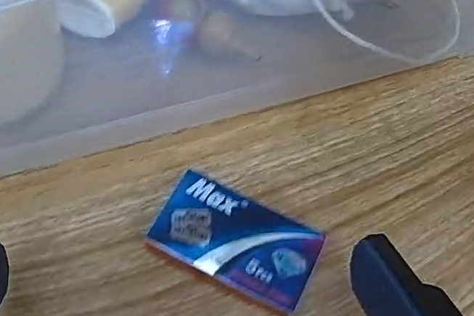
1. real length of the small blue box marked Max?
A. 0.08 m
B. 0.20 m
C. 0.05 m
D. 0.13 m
C. 0.05 m
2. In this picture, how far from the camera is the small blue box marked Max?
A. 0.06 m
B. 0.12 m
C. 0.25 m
B. 0.12 m
